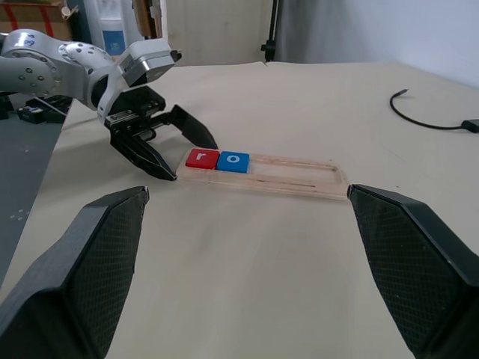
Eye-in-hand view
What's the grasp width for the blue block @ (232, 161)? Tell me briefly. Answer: Just about 1.3 inches.
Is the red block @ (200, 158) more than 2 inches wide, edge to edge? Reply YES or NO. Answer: NO
